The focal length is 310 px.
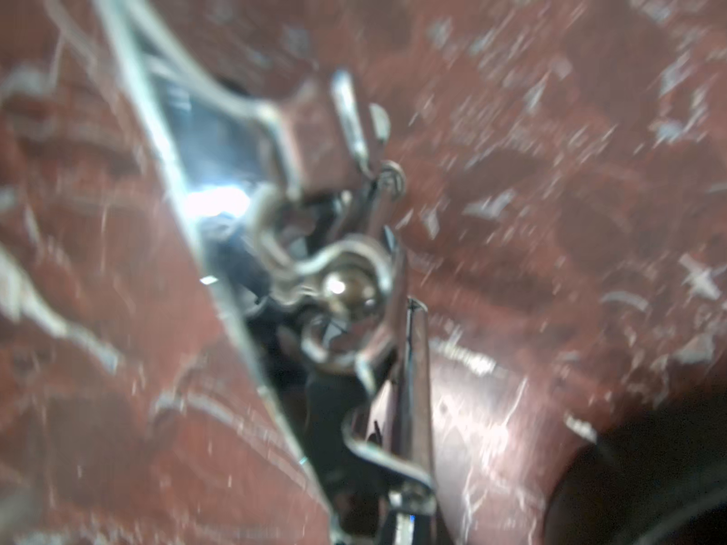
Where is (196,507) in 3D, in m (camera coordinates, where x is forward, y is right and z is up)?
(0.158, -0.081, -0.108)

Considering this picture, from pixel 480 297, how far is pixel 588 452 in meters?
0.077

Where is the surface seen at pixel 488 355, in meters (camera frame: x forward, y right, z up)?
(0.117, 0.050, -0.031)

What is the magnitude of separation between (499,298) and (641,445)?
8.3 cm

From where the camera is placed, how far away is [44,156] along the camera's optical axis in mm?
132

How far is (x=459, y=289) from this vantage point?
0.114 m

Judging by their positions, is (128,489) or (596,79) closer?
(596,79)

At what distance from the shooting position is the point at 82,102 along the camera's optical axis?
125mm

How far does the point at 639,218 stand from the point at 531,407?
7.7cm

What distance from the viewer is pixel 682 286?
0.100m

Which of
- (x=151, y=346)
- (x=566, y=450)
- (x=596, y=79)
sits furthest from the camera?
(x=151, y=346)

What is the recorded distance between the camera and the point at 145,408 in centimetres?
15.0

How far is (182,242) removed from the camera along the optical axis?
130mm

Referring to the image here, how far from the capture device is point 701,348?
0.102m

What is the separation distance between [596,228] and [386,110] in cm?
8.4

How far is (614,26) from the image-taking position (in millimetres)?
89

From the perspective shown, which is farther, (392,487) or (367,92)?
(367,92)

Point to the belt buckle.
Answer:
(346,288)
